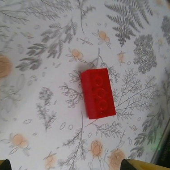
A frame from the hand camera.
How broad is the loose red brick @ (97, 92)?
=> 38mm.
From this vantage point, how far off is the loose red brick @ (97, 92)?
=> 225mm.
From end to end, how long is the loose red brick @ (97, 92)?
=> 64mm.
